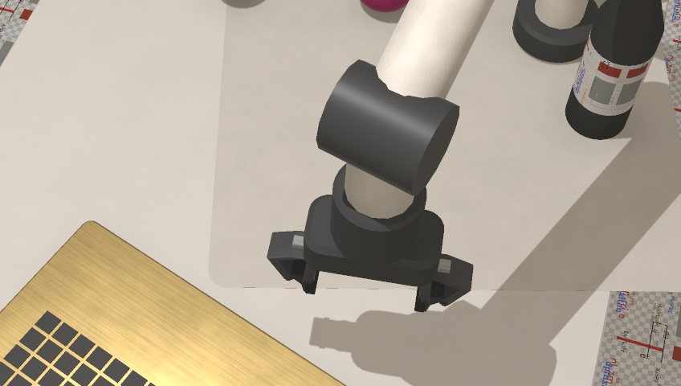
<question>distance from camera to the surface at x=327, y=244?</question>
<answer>In camera coordinates, the surface at x=327, y=244 has a depth of 80.3 cm.</answer>
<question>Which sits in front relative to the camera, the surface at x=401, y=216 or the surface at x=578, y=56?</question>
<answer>Weighing the surface at x=401, y=216 against the surface at x=578, y=56 for camera distance, the nearer is the surface at x=401, y=216.</answer>
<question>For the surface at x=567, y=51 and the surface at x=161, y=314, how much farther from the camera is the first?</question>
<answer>How much farther the surface at x=567, y=51 is than the surface at x=161, y=314 from the camera: 14.9 cm.</answer>
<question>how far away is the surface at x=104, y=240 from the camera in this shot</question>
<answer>The distance between the camera and the surface at x=104, y=240 comes out to 99.2 cm.</answer>
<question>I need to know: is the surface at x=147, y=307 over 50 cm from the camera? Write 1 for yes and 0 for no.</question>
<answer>1</answer>
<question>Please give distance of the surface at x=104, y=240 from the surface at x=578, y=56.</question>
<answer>Measured in 3D, the distance from the surface at x=104, y=240 to the surface at x=578, y=56 is 50.1 cm.</answer>
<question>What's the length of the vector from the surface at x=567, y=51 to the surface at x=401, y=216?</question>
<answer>Between the surface at x=567, y=51 and the surface at x=401, y=216, the distance is 42.2 cm.</answer>
